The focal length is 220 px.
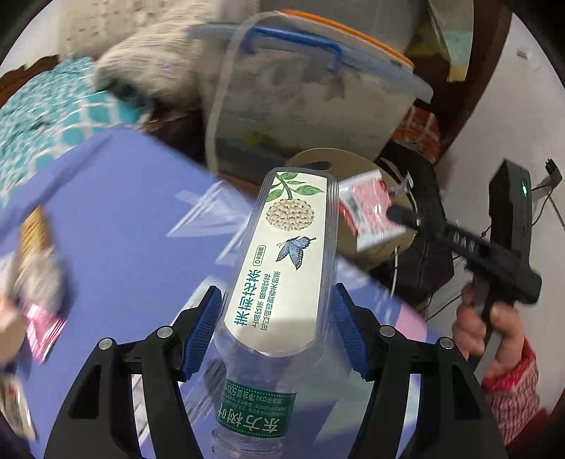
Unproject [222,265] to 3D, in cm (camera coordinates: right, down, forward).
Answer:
(-4.9, 2.5, 18.7)

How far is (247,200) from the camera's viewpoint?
229 millimetres

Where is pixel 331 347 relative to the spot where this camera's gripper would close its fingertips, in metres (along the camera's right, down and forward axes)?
(0.045, 0.056, 0.029)

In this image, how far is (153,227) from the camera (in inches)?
7.80

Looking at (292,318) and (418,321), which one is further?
(418,321)

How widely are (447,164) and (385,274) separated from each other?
0.776 meters

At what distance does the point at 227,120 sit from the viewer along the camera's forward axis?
40.3cm

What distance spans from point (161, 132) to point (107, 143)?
5.22 inches

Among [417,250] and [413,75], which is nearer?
[413,75]

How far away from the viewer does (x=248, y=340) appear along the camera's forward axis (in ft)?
0.308

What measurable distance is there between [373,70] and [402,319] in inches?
13.29

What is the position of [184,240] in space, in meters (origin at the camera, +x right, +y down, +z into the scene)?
(-0.090, 0.003, 0.196)

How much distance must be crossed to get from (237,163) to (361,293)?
0.441 metres

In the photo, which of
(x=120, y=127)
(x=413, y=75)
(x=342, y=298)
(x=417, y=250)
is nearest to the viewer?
(x=342, y=298)

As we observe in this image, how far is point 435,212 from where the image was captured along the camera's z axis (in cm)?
59.3

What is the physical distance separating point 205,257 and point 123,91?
589 millimetres

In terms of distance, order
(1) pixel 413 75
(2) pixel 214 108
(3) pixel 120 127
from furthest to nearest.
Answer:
(2) pixel 214 108 → (3) pixel 120 127 → (1) pixel 413 75

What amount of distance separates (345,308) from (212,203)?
0.180 metres

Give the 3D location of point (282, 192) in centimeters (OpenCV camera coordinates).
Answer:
(0.3, -3.2, 15.2)

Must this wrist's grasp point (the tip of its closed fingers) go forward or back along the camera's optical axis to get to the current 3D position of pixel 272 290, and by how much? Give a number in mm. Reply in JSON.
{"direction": "back", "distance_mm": 19}

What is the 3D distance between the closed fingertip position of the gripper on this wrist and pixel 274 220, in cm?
4.6

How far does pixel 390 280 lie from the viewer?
502 mm

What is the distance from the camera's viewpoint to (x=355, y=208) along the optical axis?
0.214 m

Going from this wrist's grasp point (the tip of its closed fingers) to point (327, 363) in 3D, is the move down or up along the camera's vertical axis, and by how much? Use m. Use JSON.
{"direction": "down", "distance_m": 0.068}

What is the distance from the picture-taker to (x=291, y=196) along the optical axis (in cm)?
14.9

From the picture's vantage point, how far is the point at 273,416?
0.244ft

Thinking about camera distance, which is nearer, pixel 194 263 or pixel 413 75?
pixel 194 263
